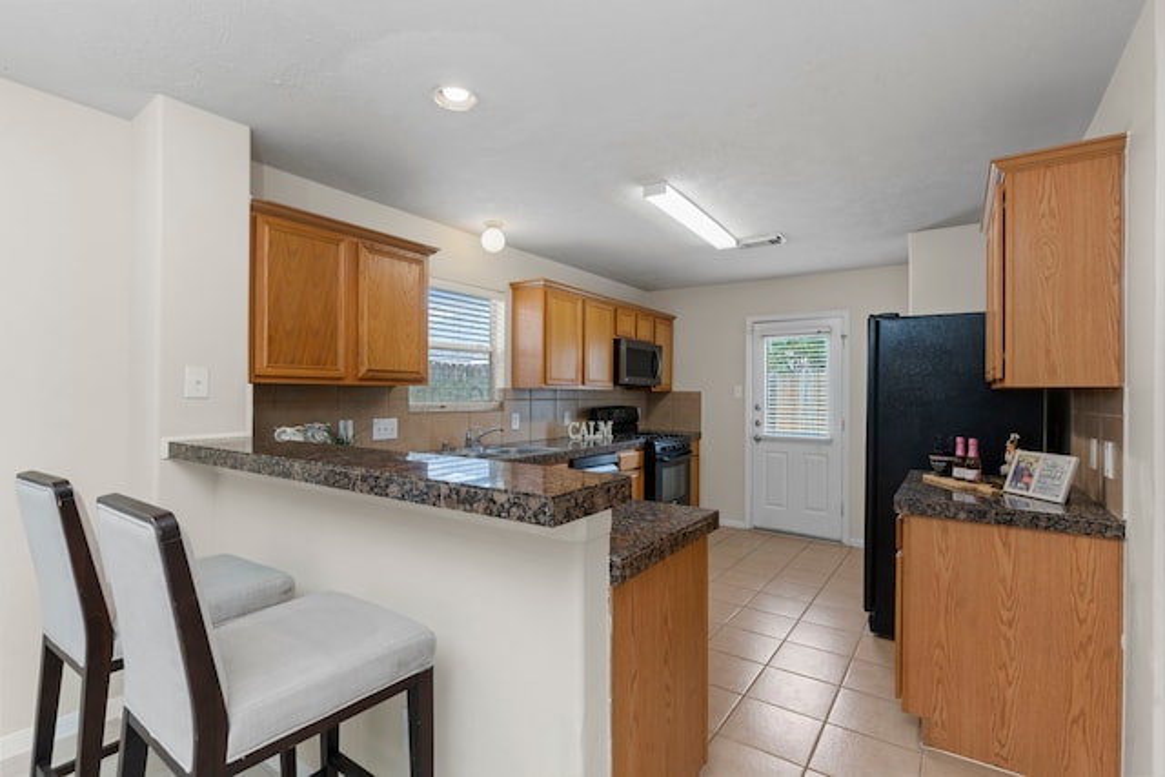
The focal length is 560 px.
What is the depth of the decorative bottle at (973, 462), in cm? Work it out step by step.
Opposite edges: (969, 437), (973, 482)
True size ≈ 19.7 cm
Size in pixels = √((973 - 969)² + (482 - 437)²) = 45 px
Depth = focal length × true size / size in pixels = 560 × 19.7 / 45 = 245.2 cm
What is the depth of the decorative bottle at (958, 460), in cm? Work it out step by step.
Opposite edges: (961, 435), (957, 478)
True size ≈ 19.6 cm
Size in pixels = √((961 - 957)² + (478 - 435)²) = 43 px
Depth = focal length × true size / size in pixels = 560 × 19.6 / 43 = 255.3 cm
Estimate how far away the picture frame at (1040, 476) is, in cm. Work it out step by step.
Opposite edges: (1009, 468), (1073, 481)
True size ≈ 24.0 cm
Size in pixels = √((1073 - 1009)² + (481 - 468)²) = 65 px
Depth = focal length × true size / size in pixels = 560 × 24.0 / 65 = 206.8 cm
